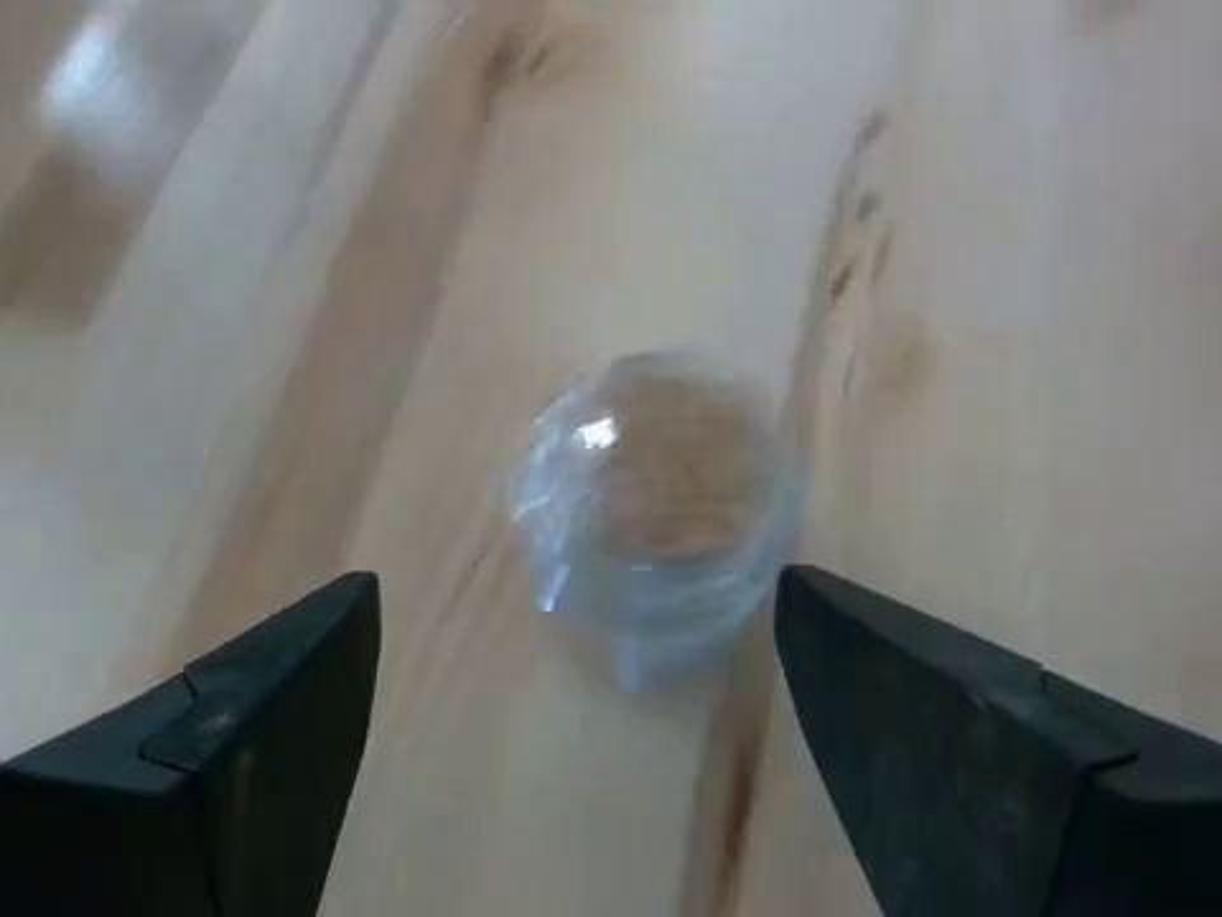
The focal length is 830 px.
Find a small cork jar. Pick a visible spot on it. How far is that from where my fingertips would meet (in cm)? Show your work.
Where the fingertips would meet: pixel (570, 610), depth ~ 11.0 cm
Small cork jar: pixel (655, 508), depth ~ 16.1 cm
Forward = object depth - fingertip depth = 16.1 - 11.0 = 5.1 cm
Right of the fingertips ~ 2.1 cm
Down from the fingertips ~ -1.1 cm
Total distance = sqrt(forward**2 + right**2 + down**2) = sqrt(5.1**2 + 2.1**2 + (-1.1)**2) = 5.6 cm
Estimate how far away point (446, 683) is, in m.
0.158
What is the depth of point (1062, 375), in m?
0.169
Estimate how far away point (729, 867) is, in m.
0.139
